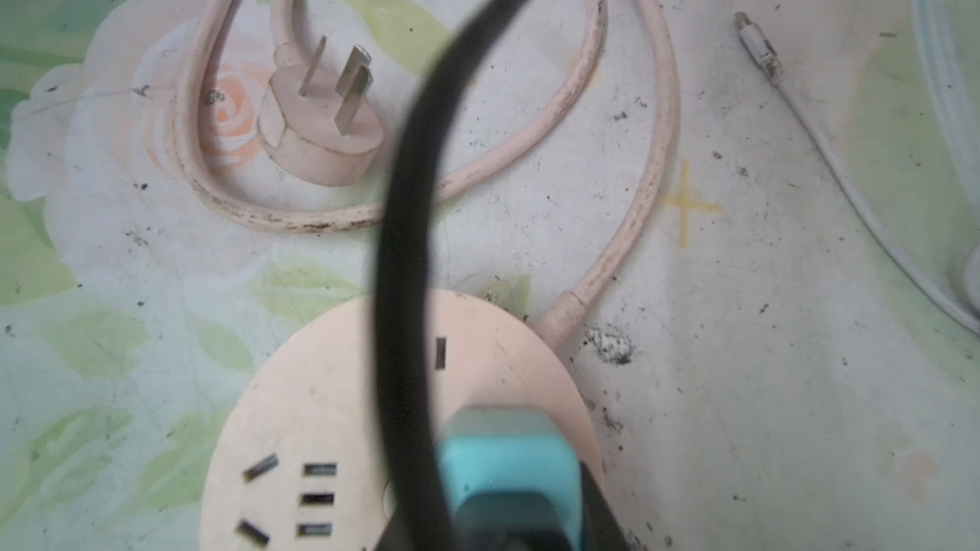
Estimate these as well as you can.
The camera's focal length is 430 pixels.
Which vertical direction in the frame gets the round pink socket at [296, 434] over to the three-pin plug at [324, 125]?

up

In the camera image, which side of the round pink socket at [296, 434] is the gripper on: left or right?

right

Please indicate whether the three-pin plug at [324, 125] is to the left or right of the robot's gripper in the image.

left

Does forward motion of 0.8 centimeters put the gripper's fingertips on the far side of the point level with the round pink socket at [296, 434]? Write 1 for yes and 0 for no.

0

